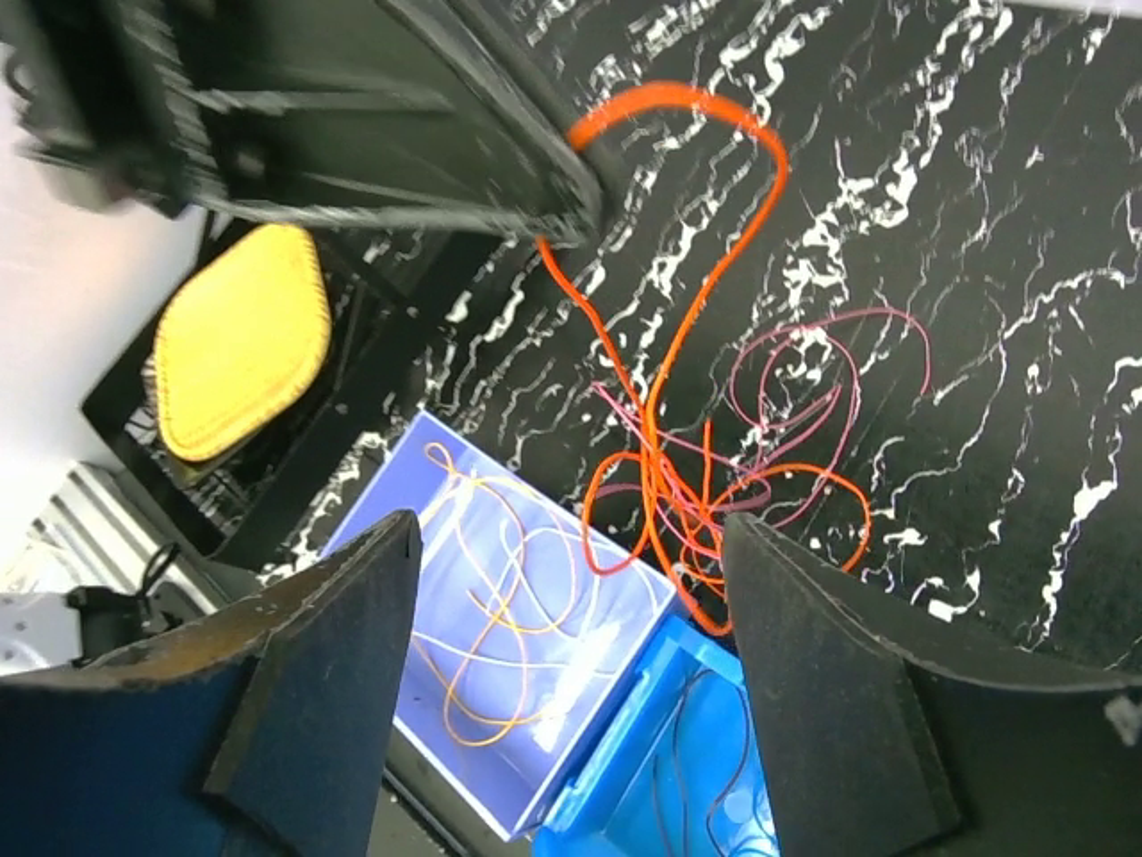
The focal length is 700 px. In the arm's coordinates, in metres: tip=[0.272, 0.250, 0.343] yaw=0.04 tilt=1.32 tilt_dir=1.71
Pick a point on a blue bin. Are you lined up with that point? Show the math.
Blue bin: at (668, 777)
Spot straight below the gripper: (763, 673)
Error right in the image ≈ -0.063 m
Error up in the image ≈ -0.058 m
Image right, in the arm's axes = (cos(yaw), sin(yaw)) = (cos(0.04), sin(0.04)) = (0.999, 0.040)
Image up, in the arm's axes = (-sin(yaw), cos(yaw)) = (-0.040, 0.999)
Move = error right × image right + error up × image up = -0.063 × (0.999, 0.040) + (-0.058) × (-0.040, 0.999) = (-0.061, -0.060) m
New position = tip + move = (0.272, 0.250) + (-0.061, -0.060) = (0.211, 0.190) m
Length of the move = √((-0.061)² + (-0.060)²) = 0.086 m
Lined up (within 0.02 m)? 0.086 ≥ 0.02, so no
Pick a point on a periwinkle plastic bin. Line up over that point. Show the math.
Periwinkle plastic bin: at (509, 781)
Spot straight below the gripper: (763, 673)
Error right in the image ≈ -0.159 m
Error up in the image ≈ -0.060 m
Image right, in the arm's axes = (cos(yaw), sin(yaw)) = (cos(0.04), sin(0.04)) = (0.999, 0.040)
Image up, in the arm's axes = (-sin(yaw), cos(yaw)) = (-0.040, 0.999)
Move = error right × image right + error up × image up = -0.159 × (0.999, 0.040) + (-0.060) × (-0.040, 0.999) = (-0.156, -0.066) m
New position = tip + move = (0.272, 0.250) + (-0.156, -0.066) = (0.116, 0.184) m
Length of the move = √((-0.156)² + (-0.066)²) = 0.169 m
Already lined up (within 0.02 m)? 0.169 ≥ 0.02, so no
